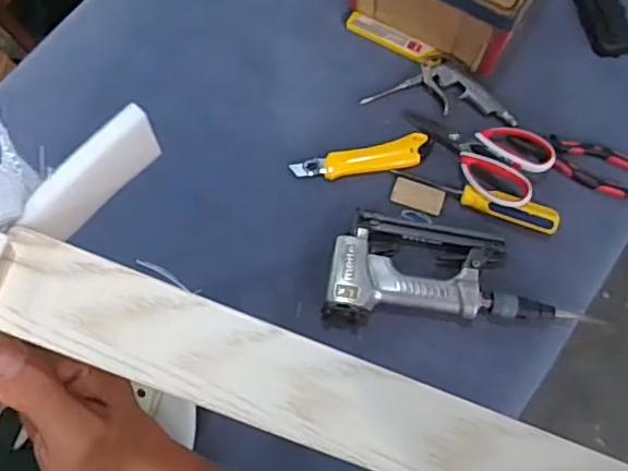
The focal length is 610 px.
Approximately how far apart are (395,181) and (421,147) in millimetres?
57

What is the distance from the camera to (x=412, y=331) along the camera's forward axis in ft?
2.339

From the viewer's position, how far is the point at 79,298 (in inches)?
9.61

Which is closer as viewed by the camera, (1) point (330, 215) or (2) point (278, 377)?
(2) point (278, 377)

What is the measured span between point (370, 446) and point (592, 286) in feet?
2.035

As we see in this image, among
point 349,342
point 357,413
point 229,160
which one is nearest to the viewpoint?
point 357,413

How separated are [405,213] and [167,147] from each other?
323 millimetres

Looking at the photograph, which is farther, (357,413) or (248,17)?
(248,17)

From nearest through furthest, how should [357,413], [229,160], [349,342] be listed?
[357,413] → [349,342] → [229,160]

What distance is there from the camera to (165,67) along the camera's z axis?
2.679 feet

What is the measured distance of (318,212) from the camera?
75.3 centimetres

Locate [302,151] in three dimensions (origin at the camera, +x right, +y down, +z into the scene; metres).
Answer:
(-0.015, -0.109, 0.785)

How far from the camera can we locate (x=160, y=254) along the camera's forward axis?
77.5 centimetres

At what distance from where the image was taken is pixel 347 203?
2.484ft

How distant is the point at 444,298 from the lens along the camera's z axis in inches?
27.16

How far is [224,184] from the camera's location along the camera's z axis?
2.598ft

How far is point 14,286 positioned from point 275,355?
4.29 inches

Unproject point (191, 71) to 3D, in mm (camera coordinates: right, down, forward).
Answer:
(-164, -220, 815)

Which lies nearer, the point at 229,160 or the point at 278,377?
the point at 278,377

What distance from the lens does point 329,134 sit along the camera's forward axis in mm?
792

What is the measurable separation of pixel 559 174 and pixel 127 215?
552mm

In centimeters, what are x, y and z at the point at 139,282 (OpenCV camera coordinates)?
(-7.1, 1.9, 24.6)

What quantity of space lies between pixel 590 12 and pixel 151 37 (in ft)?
1.990
